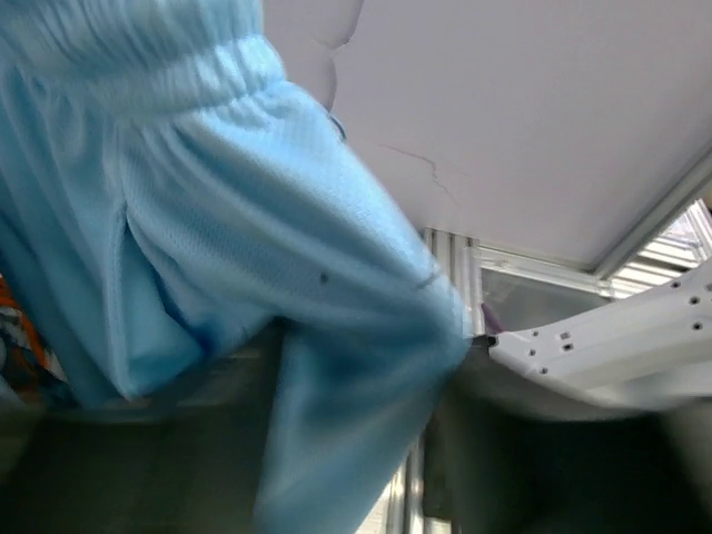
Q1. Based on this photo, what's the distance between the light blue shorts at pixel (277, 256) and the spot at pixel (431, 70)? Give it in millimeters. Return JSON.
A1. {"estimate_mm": 446}

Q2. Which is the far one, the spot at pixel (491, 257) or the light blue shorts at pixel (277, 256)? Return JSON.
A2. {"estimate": "spot at pixel (491, 257)"}

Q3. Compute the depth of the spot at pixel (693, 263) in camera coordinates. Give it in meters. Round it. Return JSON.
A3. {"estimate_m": 0.74}

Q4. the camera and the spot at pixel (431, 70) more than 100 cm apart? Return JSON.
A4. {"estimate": false}

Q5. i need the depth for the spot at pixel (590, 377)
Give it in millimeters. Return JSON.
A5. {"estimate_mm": 311}

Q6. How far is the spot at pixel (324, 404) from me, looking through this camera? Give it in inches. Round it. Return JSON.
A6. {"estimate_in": 5}

